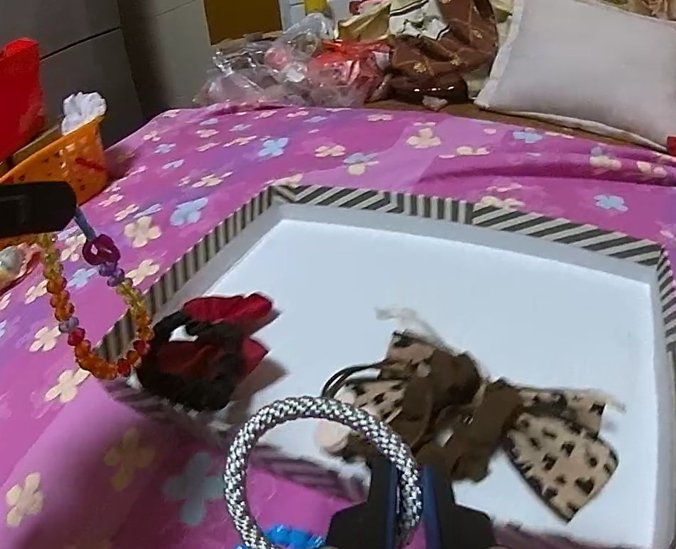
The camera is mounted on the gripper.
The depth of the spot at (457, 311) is 26.7cm.
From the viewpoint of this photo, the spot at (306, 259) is 34.1cm away.
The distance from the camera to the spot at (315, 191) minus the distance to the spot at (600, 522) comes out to 22.6cm.
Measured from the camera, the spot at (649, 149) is 60.0cm away.
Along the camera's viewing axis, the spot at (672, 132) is 57.1cm out.
